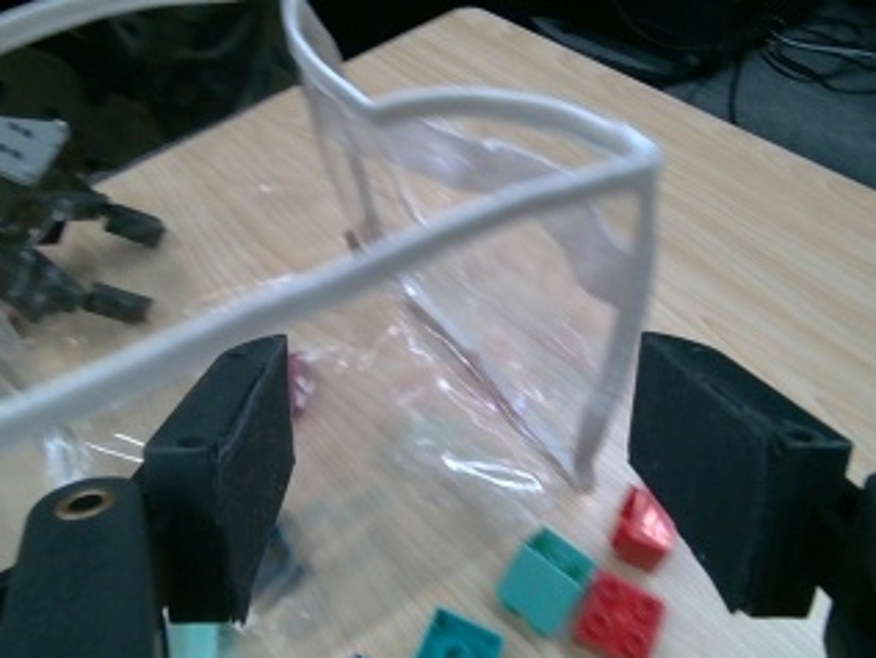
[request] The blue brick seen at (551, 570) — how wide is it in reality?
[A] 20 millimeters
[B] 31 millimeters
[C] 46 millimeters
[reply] B
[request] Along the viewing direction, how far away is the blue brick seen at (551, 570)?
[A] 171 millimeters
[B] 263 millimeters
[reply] B
